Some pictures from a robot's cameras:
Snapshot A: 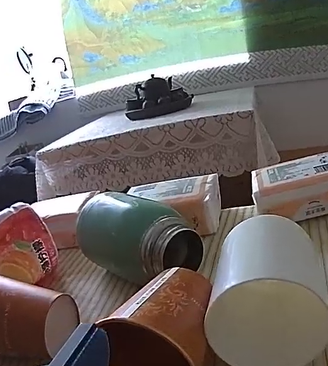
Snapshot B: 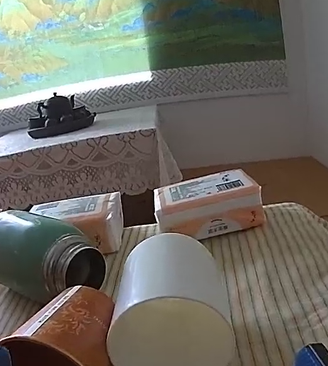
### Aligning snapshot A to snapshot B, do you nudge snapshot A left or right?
left

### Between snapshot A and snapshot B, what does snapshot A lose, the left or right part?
right

